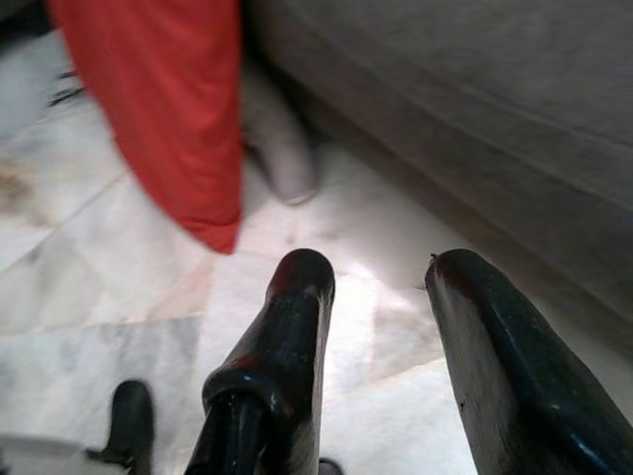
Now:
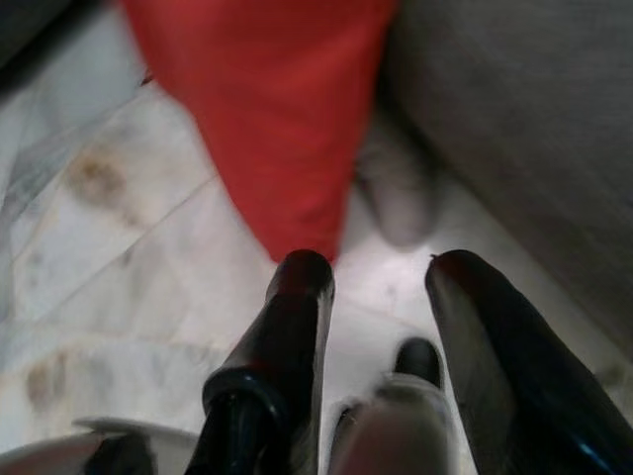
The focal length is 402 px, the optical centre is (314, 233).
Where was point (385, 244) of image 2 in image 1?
[283, 205]
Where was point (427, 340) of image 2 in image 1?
hidden
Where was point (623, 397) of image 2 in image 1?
hidden
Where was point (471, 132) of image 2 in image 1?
[311, 37]
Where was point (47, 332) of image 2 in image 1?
out of view
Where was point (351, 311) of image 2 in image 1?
[262, 262]
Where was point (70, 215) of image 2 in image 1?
out of view
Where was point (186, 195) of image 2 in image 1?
[97, 192]
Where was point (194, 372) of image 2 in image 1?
[109, 350]
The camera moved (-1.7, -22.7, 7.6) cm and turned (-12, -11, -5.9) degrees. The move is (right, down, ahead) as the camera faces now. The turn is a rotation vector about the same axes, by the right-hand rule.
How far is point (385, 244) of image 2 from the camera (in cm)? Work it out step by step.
In image 1: (283, 205)
Lens distortion: small
Without the rotation = (283, 205) rotated by (12, 11, 5.9) degrees = (369, 118)
Parallax in y = 118 - 244 = -126 px
Pixels from centre = 118 - 233 = -115 px
Depth = (focal length × move down - pixels from centre × move ahead) / parallax = (402 × (-22.7) - (-115) × 7.6) / (-126) = (-9125.4 - (-874)) / (-126) = -8251.4 / (-126) = 65.5 cm
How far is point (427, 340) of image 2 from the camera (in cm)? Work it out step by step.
In image 1: hidden, so can't triangulate
Depth by eye ≈ 60.6 cm
